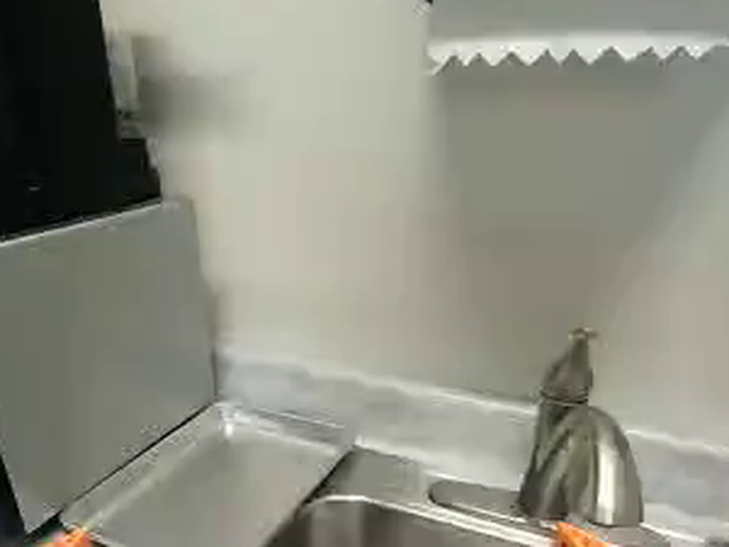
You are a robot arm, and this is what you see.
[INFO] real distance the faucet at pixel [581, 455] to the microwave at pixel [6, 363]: 501 millimetres
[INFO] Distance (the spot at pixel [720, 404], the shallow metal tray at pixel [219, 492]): 567 millimetres
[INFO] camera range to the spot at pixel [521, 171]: 661 millimetres
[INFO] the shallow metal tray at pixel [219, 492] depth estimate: 645 millimetres
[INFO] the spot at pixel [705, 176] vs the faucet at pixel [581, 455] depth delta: 170 millimetres
